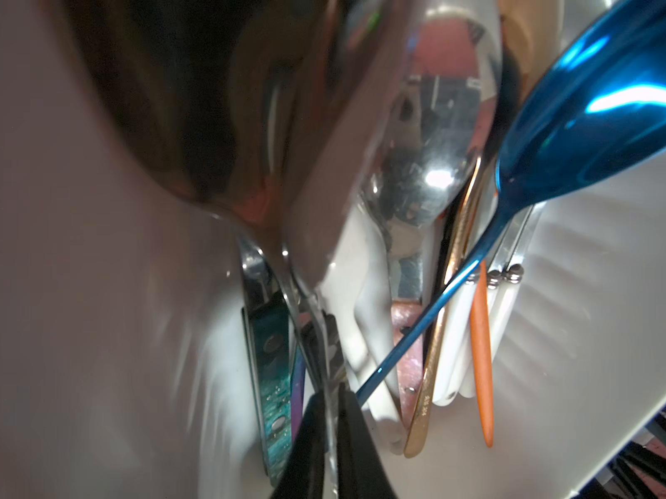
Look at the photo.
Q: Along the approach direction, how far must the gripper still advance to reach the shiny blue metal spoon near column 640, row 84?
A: about 0.6 cm
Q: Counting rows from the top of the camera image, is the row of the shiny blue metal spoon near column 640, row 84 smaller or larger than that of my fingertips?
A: smaller
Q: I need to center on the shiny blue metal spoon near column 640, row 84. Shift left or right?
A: right
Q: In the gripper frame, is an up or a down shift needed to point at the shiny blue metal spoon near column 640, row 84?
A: up
